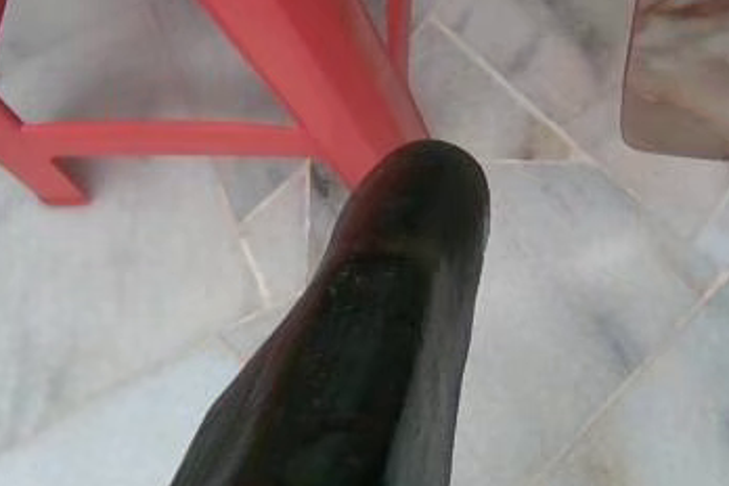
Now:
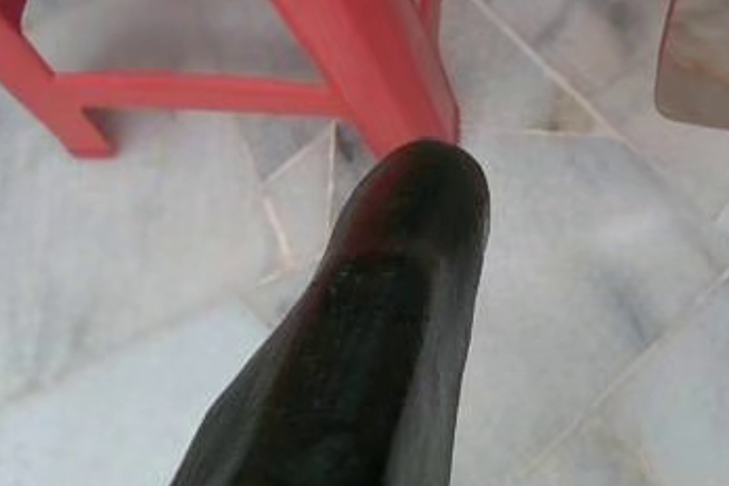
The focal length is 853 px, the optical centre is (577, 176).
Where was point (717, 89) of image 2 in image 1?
[682, 120]
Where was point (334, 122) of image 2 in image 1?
[307, 161]
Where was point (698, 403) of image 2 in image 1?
[683, 427]
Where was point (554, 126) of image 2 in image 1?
[528, 155]
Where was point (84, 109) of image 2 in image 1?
[55, 159]
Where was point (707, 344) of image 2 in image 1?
[689, 367]
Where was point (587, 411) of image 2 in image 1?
[573, 440]
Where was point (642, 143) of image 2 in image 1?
[617, 168]
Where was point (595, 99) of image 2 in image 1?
[569, 126]
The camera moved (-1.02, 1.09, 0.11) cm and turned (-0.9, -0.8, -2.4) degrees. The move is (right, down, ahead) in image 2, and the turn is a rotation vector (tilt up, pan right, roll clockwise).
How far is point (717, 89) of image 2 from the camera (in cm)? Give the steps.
Match in image 1: (682, 120)
Lens distortion: small
With the camera's turn undone = (682, 120) rotated by (0.9, 0.8, 2.4) degrees = (697, 111)
Parallax in y = 111 − 89 = 22 px
Pixels from centre = 111 − 176 = -65 px
Depth = (focal length × move down − pixels from centre × move ahead) / parallax = (853 × 1.09 − (-65) × 0.11) / 22 = (929.77 − (-7.15)) / 22 = 936.92 / 22 = 42.6 cm
